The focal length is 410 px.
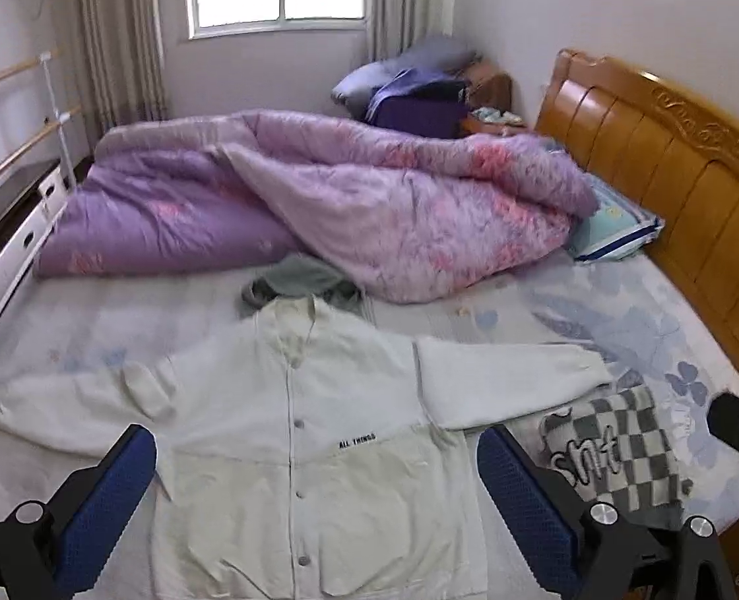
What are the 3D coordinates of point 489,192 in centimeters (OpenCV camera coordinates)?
(30.8, -27.1, 97.8)

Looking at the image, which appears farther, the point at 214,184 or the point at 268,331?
the point at 214,184

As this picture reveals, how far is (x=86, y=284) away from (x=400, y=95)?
70.39 inches

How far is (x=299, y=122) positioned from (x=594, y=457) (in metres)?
1.25

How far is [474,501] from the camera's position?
1.780 ft

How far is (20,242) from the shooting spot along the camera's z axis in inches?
54.22

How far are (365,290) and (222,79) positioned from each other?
266.5 cm

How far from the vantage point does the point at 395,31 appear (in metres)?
2.56

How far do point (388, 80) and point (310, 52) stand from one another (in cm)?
91.0

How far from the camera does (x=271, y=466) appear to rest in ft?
1.83

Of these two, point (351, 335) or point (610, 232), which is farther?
point (610, 232)

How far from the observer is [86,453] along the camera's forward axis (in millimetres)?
505

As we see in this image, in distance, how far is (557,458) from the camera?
547mm

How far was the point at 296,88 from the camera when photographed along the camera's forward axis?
2830 millimetres

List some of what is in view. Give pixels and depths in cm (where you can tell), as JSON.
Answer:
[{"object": "bed", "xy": [646, 339], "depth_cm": 85.7}, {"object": "rumpled purple quilt", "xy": [317, 200], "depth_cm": 91.0}, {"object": "glossy wooden headboard", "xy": [712, 187]}, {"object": "white jacket", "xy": [310, 471], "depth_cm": 56.3}]

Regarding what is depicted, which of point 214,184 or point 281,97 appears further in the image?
point 281,97

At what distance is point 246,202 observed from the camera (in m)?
0.99

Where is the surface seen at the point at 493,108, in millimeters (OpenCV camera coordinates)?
(764, -1128, 2142)
